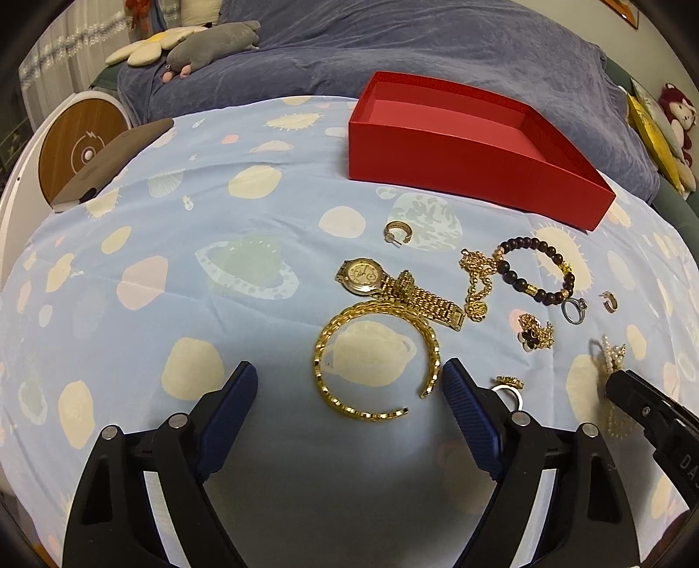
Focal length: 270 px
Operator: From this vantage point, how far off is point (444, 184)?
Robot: 18.4 cm
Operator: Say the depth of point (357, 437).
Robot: 10.2 cm
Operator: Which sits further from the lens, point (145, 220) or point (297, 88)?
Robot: Point (297, 88)
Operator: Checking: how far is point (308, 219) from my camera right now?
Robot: 17.0 cm
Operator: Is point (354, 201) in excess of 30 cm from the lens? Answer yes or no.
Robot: No
